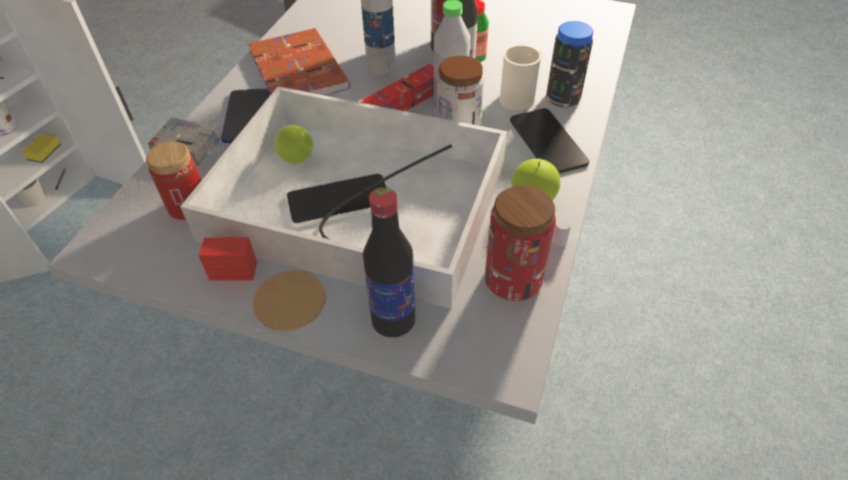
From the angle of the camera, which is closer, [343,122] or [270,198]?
[270,198]

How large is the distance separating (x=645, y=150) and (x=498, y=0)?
118.2 cm

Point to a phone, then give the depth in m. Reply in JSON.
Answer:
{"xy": [549, 140], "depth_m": 1.074}

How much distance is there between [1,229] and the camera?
1.840m

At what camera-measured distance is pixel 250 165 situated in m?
1.030

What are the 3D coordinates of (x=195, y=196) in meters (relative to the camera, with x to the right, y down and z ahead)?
(-0.328, -0.062, 0.902)

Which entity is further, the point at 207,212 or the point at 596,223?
the point at 596,223

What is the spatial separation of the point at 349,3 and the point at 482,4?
37.0 cm

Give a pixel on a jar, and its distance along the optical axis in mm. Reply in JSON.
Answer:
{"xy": [519, 242], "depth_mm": 767}

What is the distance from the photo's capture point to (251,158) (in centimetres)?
102.8

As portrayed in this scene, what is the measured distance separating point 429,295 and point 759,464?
1207mm

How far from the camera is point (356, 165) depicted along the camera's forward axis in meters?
1.046

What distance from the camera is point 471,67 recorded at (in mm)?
1005

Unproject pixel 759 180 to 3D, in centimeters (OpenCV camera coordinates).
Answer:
(120.1, -21.3, 224.9)

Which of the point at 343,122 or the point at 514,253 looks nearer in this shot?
the point at 514,253

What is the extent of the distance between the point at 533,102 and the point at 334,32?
0.467 metres

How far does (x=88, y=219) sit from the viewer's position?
84.98 inches

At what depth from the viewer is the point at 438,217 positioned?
96.5 centimetres

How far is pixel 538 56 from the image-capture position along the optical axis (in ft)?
3.615
